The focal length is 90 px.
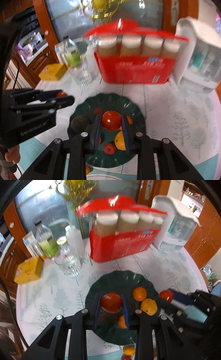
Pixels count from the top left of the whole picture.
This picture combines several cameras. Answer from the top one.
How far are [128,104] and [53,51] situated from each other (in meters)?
0.586

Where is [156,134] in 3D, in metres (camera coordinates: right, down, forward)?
(0.142, 0.135, 0.231)

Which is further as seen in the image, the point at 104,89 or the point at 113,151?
the point at 104,89

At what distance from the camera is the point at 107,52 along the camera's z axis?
244 millimetres

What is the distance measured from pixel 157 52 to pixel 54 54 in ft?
1.999

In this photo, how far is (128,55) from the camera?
0.801ft

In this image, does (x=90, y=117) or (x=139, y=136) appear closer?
(x=139, y=136)

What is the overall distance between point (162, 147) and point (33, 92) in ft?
0.641

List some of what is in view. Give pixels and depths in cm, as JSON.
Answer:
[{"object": "dark avocado", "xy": [80, 123], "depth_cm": 22.9}]

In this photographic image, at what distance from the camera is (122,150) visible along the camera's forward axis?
7.67 inches

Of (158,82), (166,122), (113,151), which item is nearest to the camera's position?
(113,151)

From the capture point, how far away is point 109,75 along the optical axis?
1.079 ft

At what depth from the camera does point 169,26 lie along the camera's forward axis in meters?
0.286

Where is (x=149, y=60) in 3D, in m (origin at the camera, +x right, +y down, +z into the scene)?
(0.120, -0.089, 0.248)

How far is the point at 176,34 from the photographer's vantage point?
252 mm

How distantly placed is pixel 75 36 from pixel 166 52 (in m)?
0.472

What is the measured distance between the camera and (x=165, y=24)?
28.7cm

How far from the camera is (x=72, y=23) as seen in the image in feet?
1.222
